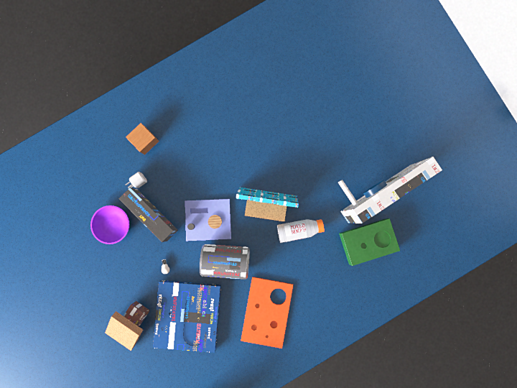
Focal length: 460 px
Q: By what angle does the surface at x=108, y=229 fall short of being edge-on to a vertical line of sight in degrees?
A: 89°
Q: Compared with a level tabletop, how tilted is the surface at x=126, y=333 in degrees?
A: 46°
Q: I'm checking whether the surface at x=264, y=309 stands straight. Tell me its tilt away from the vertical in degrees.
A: 90°
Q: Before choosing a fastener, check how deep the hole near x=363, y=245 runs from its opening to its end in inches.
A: 0.2 inches
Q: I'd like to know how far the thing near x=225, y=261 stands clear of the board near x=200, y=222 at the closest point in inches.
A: 0.6 inches
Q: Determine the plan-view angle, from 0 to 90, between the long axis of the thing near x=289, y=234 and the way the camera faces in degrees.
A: 77°
